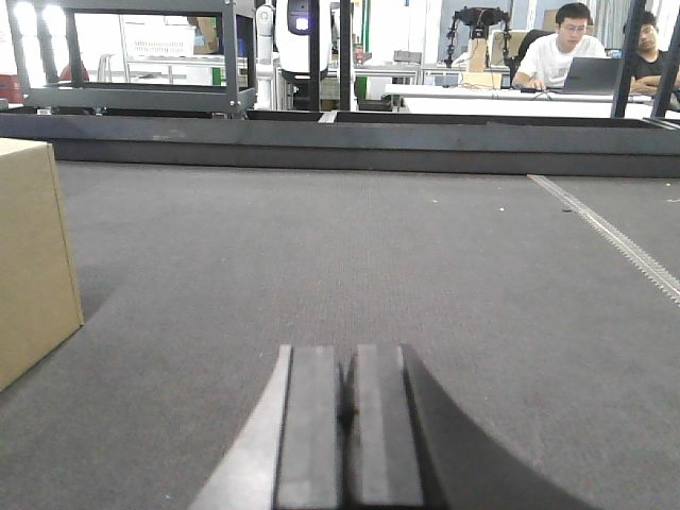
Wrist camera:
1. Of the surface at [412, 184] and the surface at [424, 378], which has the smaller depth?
the surface at [424, 378]
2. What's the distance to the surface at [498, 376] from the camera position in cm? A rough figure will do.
39 centimeters
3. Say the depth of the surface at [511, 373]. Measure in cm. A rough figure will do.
39 centimeters
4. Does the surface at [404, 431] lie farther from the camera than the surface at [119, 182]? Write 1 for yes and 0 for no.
0
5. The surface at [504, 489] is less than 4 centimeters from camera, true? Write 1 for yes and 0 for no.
0
